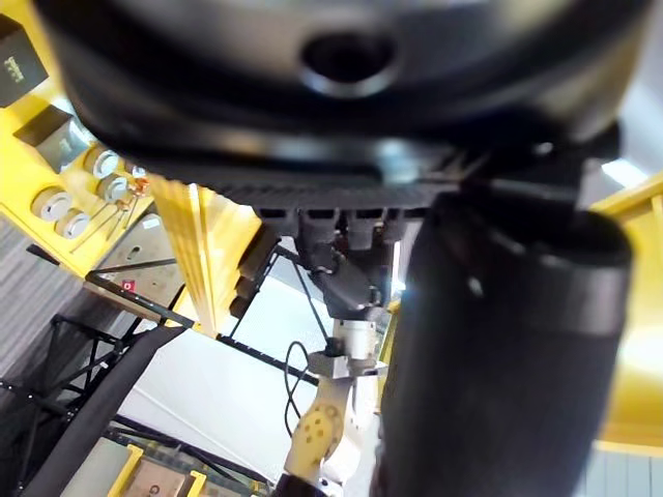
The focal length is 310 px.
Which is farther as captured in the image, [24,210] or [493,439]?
[24,210]

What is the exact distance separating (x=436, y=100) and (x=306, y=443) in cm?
33.3

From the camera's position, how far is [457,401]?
49mm

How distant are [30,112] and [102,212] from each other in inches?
18.32

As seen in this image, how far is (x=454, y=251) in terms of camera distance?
0.162 feet

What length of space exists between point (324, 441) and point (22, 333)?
171.3 centimetres

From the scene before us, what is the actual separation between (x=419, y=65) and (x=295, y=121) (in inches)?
0.76

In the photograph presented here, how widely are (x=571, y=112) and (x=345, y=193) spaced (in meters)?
0.04

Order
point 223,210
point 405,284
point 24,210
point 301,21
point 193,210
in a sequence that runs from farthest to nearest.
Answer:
point 24,210 > point 223,210 > point 193,210 > point 405,284 > point 301,21

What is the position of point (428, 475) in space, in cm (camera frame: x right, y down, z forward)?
(1.4, 3.6, 5.4)

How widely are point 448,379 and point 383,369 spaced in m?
0.30

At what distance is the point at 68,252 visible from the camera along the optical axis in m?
0.97

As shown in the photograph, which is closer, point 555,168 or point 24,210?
point 555,168

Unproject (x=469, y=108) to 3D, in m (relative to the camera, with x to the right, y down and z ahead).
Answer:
(0.018, -0.023, 0.045)

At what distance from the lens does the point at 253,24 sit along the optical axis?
4.0 centimetres

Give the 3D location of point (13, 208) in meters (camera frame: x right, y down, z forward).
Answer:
(-0.789, -0.137, 0.718)

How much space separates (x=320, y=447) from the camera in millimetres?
296

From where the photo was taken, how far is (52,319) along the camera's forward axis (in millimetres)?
1470

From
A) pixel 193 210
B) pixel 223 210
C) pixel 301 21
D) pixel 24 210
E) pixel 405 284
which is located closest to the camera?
pixel 301 21

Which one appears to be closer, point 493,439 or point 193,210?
point 493,439

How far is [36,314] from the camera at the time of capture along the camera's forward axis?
4.413 ft

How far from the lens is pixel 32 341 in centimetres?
140.2

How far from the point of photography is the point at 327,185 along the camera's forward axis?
2.41 inches
